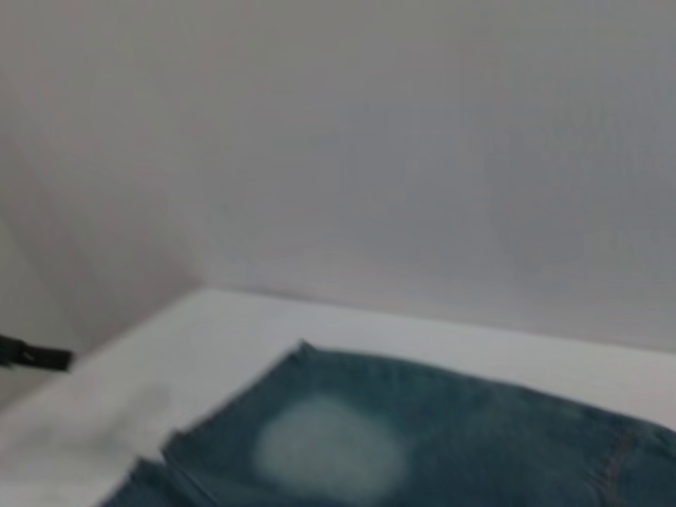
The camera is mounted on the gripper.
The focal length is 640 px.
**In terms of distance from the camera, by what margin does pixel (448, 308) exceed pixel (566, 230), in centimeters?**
Pixel (448, 308) is 14.6 cm farther back.

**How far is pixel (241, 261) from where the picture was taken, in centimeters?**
I'd say 88.6 cm.

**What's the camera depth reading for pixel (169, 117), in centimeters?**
It's about 79.4 cm away.

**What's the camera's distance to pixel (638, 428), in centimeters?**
Its depth is about 42.8 cm.

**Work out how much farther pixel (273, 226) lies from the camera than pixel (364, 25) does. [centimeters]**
Pixel (273, 226) sits 26.6 cm further back.

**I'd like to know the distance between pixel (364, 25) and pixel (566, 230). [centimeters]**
approx 22.8 cm

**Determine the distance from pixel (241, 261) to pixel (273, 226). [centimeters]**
Looks like 12.7 cm.

